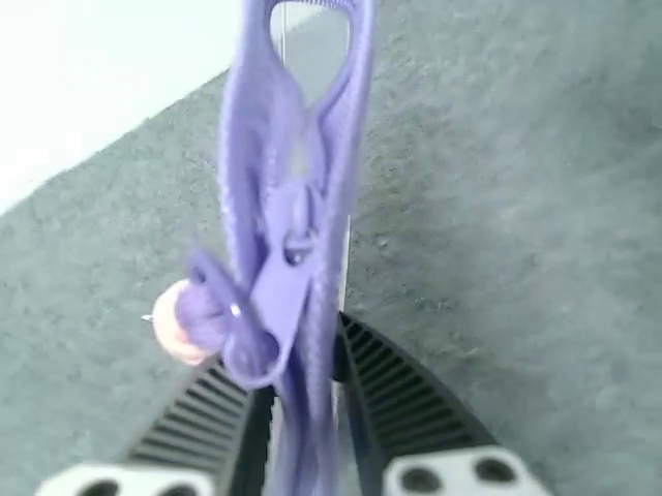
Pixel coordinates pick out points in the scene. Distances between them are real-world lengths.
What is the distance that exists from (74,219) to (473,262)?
0.352 m

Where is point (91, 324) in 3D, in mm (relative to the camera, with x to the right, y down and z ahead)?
(-187, 60, 370)

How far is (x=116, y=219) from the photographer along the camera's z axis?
1.368ft

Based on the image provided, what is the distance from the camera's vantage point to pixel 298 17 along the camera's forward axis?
0.474 meters

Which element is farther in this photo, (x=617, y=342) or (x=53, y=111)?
(x=53, y=111)

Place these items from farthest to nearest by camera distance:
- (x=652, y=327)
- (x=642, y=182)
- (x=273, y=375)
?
(x=642, y=182), (x=652, y=327), (x=273, y=375)

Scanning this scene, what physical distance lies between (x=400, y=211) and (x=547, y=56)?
0.602 ft

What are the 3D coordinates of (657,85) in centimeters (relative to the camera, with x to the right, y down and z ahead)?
(24.2, -12.1, 34.4)

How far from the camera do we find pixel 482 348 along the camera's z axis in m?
0.286

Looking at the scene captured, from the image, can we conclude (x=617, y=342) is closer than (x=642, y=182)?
Yes

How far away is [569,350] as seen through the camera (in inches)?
10.74

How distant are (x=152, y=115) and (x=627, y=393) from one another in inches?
17.87

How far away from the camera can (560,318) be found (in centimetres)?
28.2

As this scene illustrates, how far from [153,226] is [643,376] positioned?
1.200 feet

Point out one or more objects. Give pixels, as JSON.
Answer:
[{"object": "slider", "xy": [295, 249]}]

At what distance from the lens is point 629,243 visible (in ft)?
0.961

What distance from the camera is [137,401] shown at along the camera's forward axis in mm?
329

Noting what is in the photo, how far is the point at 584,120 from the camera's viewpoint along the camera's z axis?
1.131 ft
